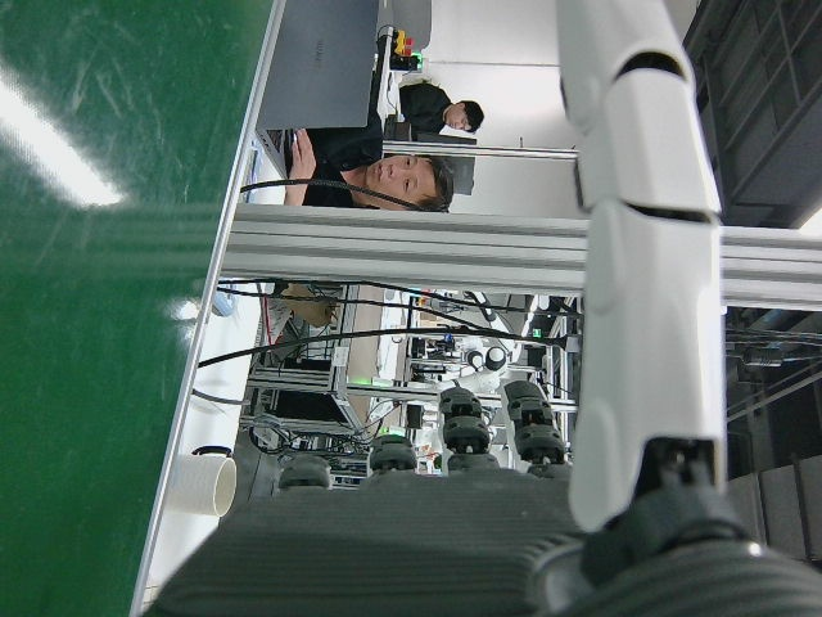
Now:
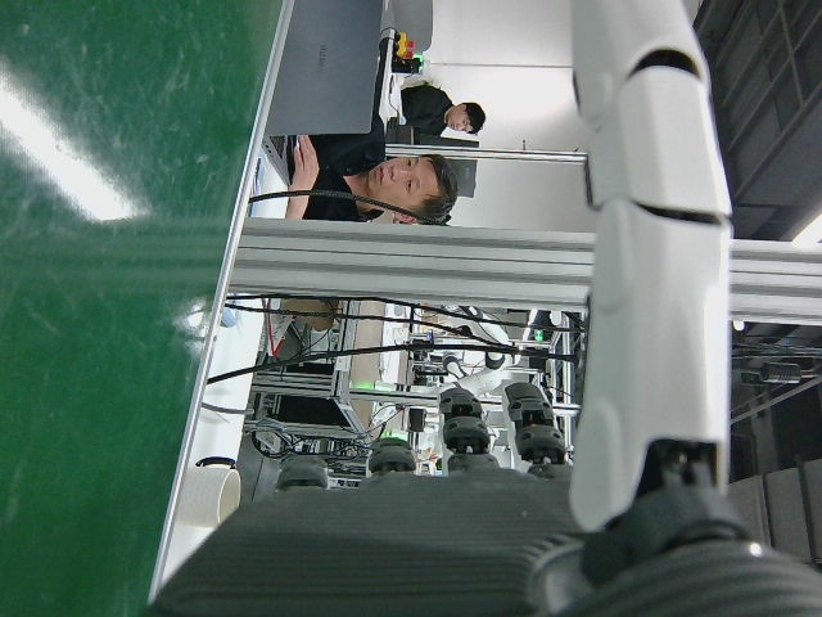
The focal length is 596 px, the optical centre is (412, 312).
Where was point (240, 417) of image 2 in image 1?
[237, 408]
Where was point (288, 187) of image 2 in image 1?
[285, 178]
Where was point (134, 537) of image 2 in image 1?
[127, 499]
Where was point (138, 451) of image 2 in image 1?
[131, 415]
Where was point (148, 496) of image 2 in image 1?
[141, 460]
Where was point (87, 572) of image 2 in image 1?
[82, 526]
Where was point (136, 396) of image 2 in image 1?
[130, 361]
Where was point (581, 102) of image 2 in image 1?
moved
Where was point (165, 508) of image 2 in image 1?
[158, 474]
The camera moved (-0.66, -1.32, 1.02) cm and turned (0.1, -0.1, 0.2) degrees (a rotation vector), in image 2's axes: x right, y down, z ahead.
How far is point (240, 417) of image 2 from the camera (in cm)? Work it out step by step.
Same point in image 1: (237, 408)
Lens distortion: small
Without the rotation = (237, 408) rotated by (-0.1, 0.1, -0.2) degrees = (238, 410)
Disparity in y = 410 - 417 = -7 px, too small to triangulate
Depth ≈ 112.9 cm
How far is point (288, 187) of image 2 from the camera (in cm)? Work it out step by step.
Same point in image 1: (285, 178)
Lens distortion: small
Without the rotation = (285, 178) rotated by (-0.1, 0.1, -0.2) degrees = (286, 180)
Disparity in y = 180 - 187 = -7 px, too small to triangulate
Depth ≈ 128.3 cm
